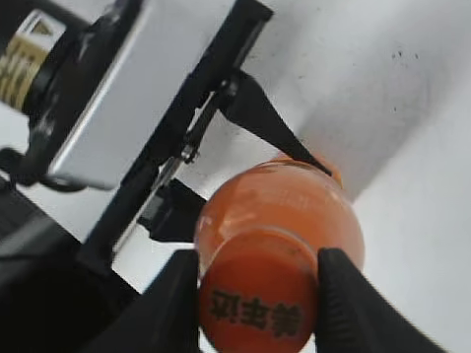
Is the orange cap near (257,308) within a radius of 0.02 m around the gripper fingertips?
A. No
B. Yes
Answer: B
